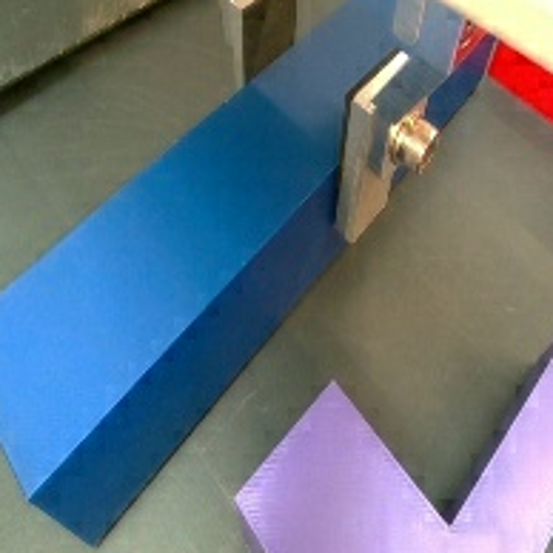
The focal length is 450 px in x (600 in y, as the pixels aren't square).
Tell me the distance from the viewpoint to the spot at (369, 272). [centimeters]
15.5 centimeters.
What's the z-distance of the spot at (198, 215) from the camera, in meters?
I'd say 0.129 meters.
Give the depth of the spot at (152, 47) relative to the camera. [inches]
8.2 inches.
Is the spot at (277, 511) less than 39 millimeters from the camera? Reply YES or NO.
NO
